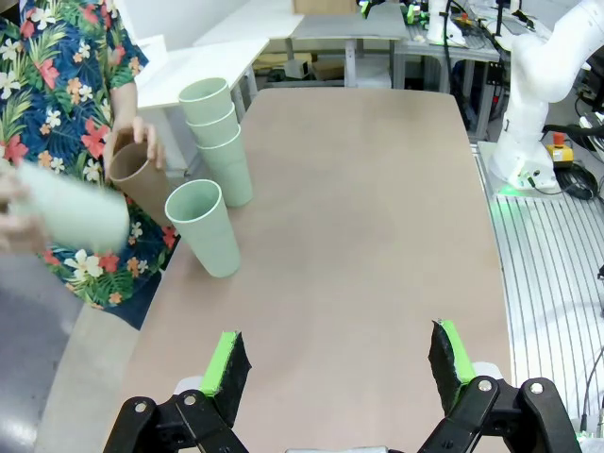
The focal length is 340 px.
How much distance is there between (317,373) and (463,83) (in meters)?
2.561

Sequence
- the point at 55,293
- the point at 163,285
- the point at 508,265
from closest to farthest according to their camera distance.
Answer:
the point at 163,285 → the point at 508,265 → the point at 55,293

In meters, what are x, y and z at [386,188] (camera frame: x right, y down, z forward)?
(0.170, -0.092, 0.686)

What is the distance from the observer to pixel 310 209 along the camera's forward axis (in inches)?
26.30

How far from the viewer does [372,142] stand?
2.598 feet

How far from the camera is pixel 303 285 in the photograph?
0.561 meters

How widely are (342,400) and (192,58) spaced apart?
154.8cm

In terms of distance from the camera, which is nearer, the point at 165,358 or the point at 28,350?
the point at 165,358

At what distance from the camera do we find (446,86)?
185.3 cm

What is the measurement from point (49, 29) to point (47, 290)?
2012 millimetres

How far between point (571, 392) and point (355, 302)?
19.87 inches

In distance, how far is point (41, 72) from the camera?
36.9 centimetres

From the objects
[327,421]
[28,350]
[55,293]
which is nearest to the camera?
[327,421]

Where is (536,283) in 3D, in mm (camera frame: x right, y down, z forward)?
(530, 115, 649)

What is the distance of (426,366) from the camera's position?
447mm

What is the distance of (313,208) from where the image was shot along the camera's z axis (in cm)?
67.3

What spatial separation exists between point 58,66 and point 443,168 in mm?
775

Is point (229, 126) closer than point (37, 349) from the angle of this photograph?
Yes

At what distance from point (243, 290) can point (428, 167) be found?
1.551ft

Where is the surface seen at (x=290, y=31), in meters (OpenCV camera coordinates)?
(-0.081, -1.209, 1.811)

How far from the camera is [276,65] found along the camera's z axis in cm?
253.5

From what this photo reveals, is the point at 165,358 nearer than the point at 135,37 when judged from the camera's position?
Yes

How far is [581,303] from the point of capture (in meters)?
0.593
